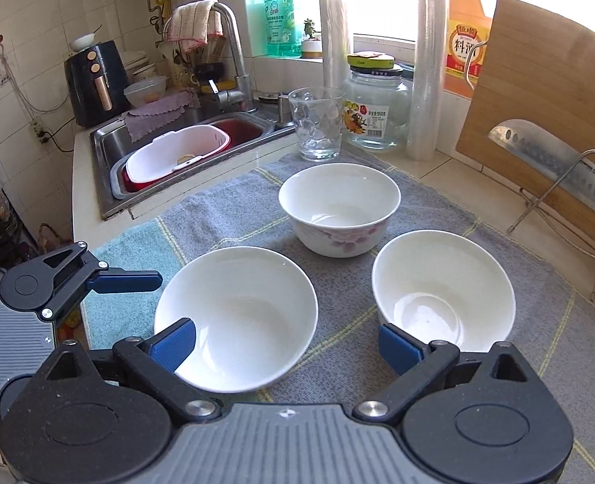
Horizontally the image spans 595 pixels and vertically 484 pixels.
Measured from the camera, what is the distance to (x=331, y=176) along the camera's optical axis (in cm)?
30.2

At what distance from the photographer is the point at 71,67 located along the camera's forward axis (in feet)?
2.14

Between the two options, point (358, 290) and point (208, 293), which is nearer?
point (208, 293)

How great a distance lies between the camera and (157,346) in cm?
8.9

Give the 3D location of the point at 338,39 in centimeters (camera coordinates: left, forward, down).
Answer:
(-7.2, 40.3, -34.2)

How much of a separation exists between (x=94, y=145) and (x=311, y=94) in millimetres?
610

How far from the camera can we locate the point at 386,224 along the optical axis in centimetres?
23.9

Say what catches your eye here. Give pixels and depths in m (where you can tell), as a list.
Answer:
- glass cup (316, 123)
- glass jar (376, 107)
- flowered bowl (339, 207): 0.303 m
- sink (180, 150): 0.579 m

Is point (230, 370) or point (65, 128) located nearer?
point (230, 370)

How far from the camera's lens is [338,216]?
30.2 centimetres

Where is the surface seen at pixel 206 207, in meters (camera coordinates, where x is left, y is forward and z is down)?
(0.108, 0.336, -0.042)

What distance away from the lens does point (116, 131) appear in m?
0.75

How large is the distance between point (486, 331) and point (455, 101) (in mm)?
367

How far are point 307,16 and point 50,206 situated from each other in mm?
1740

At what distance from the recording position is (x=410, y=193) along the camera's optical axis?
345 millimetres

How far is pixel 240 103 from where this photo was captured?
62.3cm

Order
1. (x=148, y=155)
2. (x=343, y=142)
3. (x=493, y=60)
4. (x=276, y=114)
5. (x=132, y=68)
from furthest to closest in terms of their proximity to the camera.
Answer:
(x=132, y=68) > (x=276, y=114) > (x=148, y=155) > (x=343, y=142) > (x=493, y=60)

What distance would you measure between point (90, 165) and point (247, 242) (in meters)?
0.51
